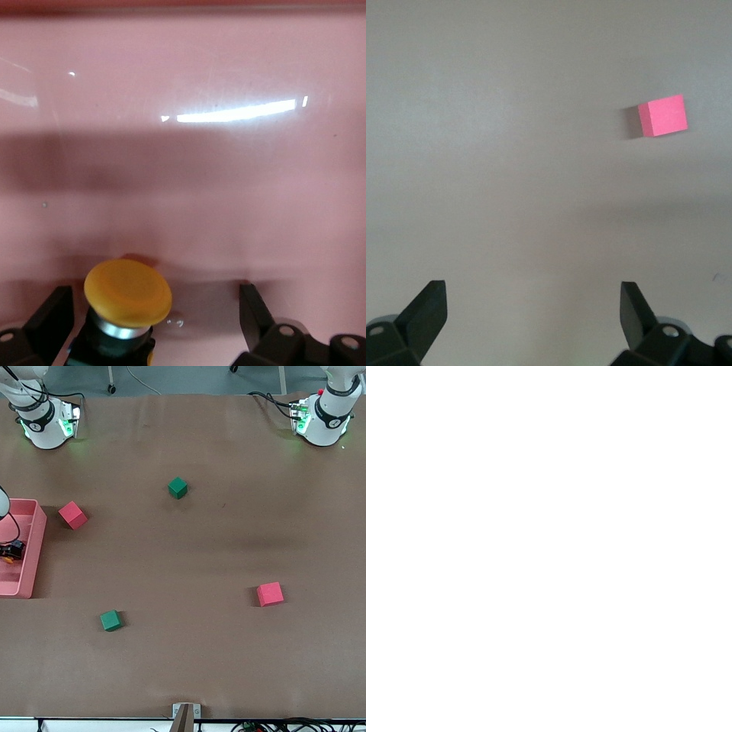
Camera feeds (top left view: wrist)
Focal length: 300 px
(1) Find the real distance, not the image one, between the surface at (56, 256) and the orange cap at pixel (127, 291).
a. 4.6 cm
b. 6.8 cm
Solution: a
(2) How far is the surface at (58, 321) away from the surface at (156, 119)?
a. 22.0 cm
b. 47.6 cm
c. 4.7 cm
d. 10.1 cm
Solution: d
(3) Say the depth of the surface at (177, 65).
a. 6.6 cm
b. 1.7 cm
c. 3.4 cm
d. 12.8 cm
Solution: d
